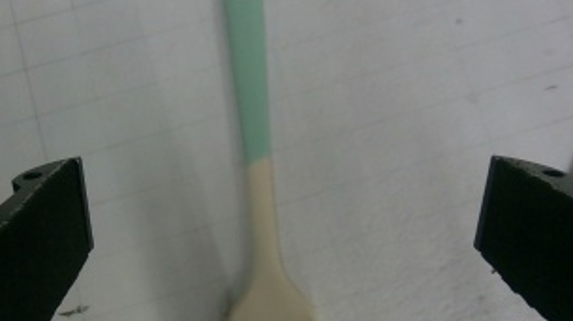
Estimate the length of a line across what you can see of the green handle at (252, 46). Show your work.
Physical span ≈ 1.3 cm
Endpoints: (230, 48), (264, 45)
Span in the image = √((264 − 230)² + (48 − 45)²) = 34 px
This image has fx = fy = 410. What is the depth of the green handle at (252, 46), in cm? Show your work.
Distance from the camera = focal length × physical span / span in the image = 410 × 1.3 / 34 = 15.7 cm
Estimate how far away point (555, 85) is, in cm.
16.1
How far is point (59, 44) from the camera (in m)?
0.161
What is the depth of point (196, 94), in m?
0.159
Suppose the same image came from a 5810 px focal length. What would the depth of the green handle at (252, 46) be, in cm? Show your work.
Distance from the camera = focal length × physical span / span in the image = 5810 × 1.3 / 34 = 222.1 cm
